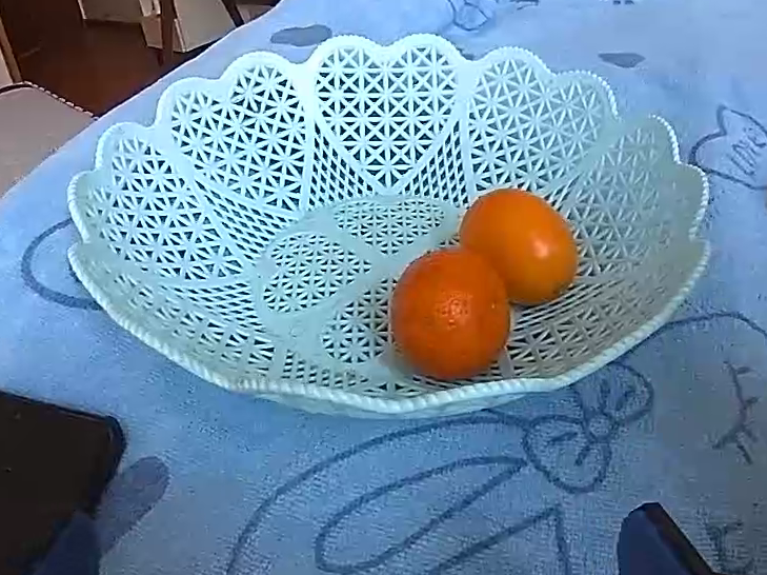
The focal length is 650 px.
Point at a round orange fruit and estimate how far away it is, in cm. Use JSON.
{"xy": [508, 227], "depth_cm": 20.9}
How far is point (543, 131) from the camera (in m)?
0.27
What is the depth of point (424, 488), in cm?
17.7
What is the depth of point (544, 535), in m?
0.16
